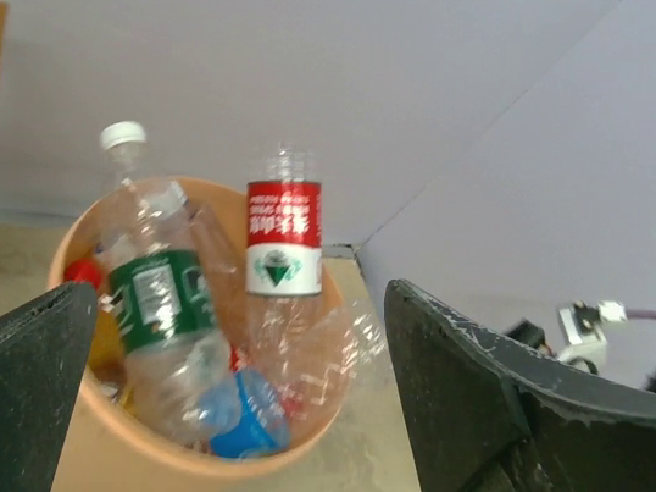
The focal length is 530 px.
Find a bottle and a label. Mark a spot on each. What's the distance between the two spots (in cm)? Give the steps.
Bottle: pixel (172, 340), depth: about 32.2 cm
Label: pixel (159, 285), depth: about 32.9 cm
Gap across the image: about 3.4 cm
Depth gap = 32.9 - 32.2 = 0.7 cm
Distance = sqrt(gap across the image^2 + depth gap^2) = sqrt(3.4^2 + 0.7^2) = 3.5 cm
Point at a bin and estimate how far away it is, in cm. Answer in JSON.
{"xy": [118, 458], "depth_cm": 33.1}
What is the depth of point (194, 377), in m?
0.32
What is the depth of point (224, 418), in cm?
32.1
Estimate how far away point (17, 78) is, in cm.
49.3
